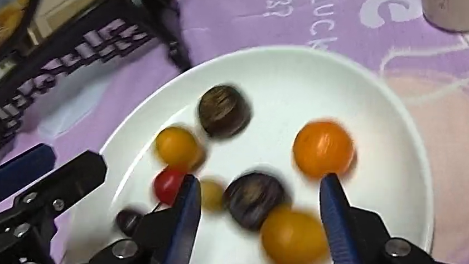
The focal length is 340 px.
For the orange at pixel [323, 148] to get to the dark passion fruit at pixel [223, 110], it must be dragged across the image to the left.
The white plate at pixel [384, 100] lies, in relation to the dark passion fruit at pixel [223, 110], on the right side of it in the image.
Vertical direction of the white plate at pixel [384, 100] from the orange at pixel [323, 148] in the frame: up
